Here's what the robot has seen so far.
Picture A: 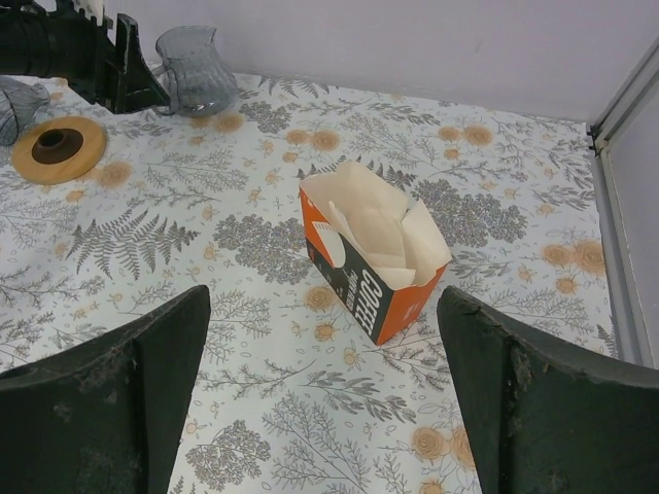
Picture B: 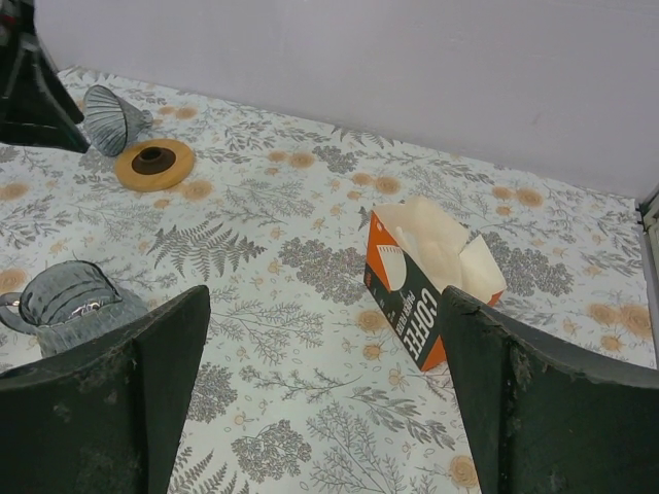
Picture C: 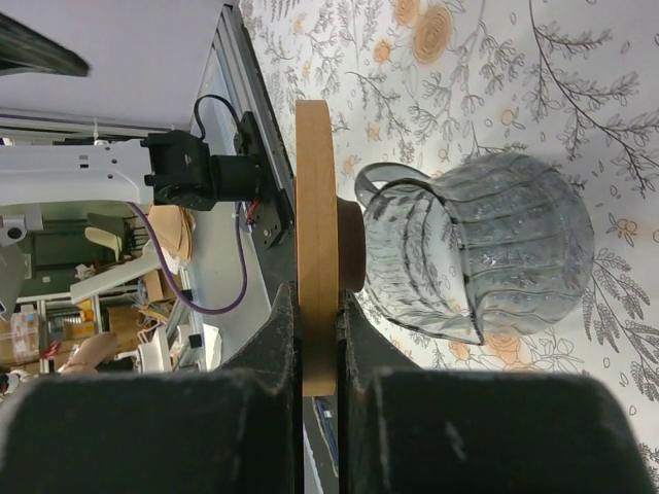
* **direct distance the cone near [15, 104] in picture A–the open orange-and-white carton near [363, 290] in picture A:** 54.3 centimeters
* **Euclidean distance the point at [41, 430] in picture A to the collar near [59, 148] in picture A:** 59.6 centimeters
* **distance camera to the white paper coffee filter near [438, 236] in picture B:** 42.5 centimeters
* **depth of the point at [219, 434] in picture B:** 39.1 centimeters
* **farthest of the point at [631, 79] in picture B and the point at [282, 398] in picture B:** The point at [631, 79] in picture B
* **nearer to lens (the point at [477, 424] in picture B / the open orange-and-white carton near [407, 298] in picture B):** The point at [477, 424] in picture B
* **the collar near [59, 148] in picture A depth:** 53.9 centimeters
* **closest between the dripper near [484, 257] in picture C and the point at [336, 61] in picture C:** The dripper near [484, 257] in picture C
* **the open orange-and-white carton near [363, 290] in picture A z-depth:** 36.4 centimeters
